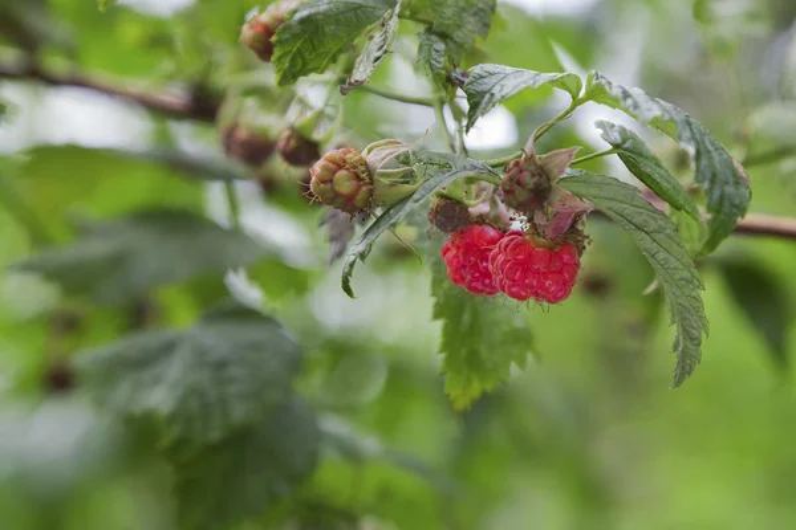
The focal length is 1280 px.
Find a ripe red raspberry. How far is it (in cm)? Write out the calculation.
Location: (533, 269)
Endpoints: (490, 260), (576, 278)
Span in pixels = sqrt((576 - 490)^2 + (278 - 260)^2) = 88 px
Physical span: about 1.6 cm
Distance = focal length * physical span / span in pixels = 1280 * 1.6 / 88 = 23.3 cm
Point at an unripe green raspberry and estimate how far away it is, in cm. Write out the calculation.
Location: (342, 180)
Endpoints: (324, 155), (366, 210)
Span in pixels = sqrt((366 - 324)^2 + (210 - 155)^2) = 69 px
Physical span: about 1.3 cm
Distance = focal length * physical span / span in pixels = 1280 * 1.3 / 69 = 24.1 cm
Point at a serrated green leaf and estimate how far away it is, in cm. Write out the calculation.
Location: (142, 255)
Endpoints: (17, 268), (264, 249)
Span in pixels = sqrt((264 - 17)^2 + (268 - 249)^2) = 248 px
Physical span: about 7.5 cm
Distance = focal length * physical span / span in pixels = 1280 * 7.5 / 248 = 38.7 cm
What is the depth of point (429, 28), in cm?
25.1
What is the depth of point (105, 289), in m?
0.381
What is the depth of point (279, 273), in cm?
40.2
